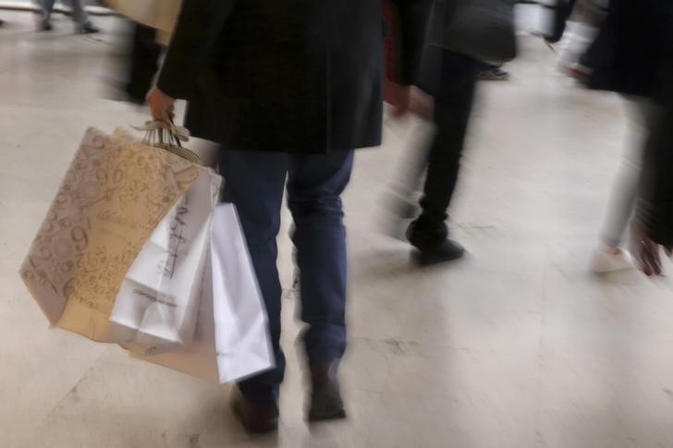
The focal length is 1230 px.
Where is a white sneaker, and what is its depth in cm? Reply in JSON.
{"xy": [610, 260], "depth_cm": 333.3}
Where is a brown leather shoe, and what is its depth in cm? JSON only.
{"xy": [325, 395], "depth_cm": 250.3}
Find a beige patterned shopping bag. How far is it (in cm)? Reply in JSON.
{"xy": [100, 228], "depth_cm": 225.4}
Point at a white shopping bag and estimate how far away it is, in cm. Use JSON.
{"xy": [169, 273], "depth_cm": 218.5}
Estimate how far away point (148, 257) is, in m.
2.17
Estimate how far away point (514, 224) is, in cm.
362.4
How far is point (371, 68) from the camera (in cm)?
223.9
